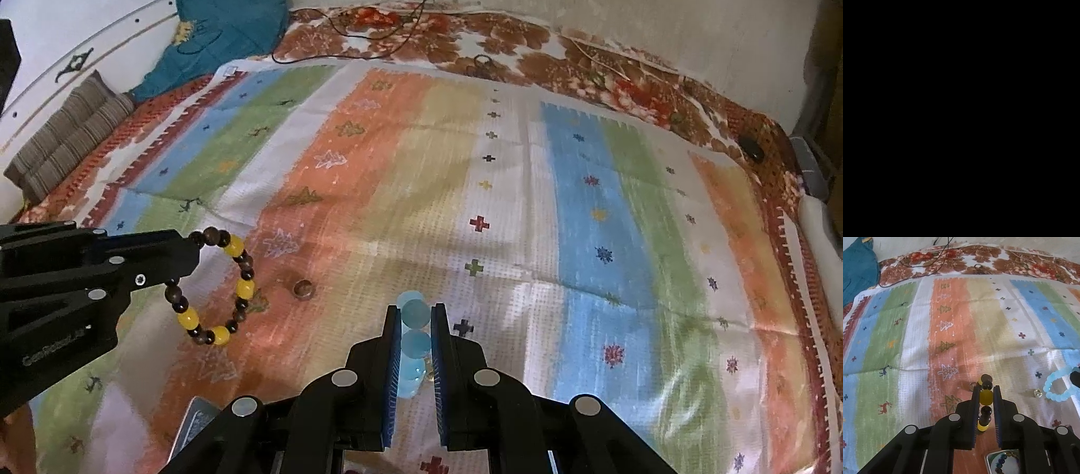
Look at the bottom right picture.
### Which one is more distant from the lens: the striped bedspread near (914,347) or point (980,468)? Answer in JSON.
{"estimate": "striped bedspread near (914,347)"}

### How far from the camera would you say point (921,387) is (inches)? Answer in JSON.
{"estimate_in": 10.5}

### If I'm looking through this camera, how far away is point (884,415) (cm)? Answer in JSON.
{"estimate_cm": 23.2}

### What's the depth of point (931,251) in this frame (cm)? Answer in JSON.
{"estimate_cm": 65.5}

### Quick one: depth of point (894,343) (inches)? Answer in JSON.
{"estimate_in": 13.0}

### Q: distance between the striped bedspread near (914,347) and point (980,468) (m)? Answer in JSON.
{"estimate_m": 0.283}

